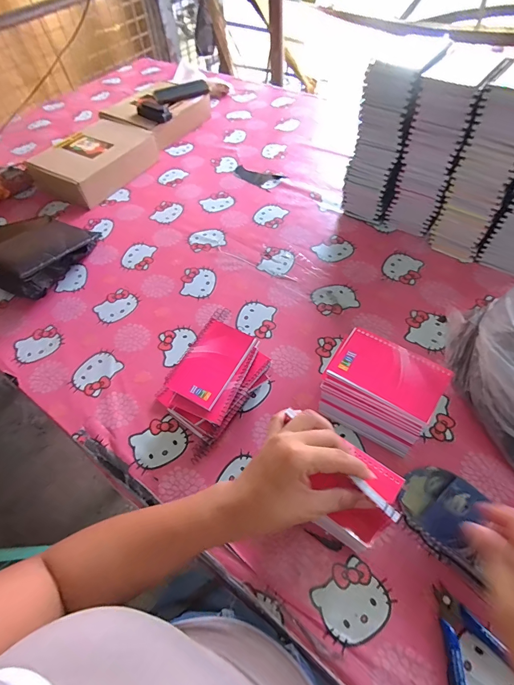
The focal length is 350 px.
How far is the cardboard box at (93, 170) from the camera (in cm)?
93.4
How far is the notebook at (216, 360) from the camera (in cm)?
53.1
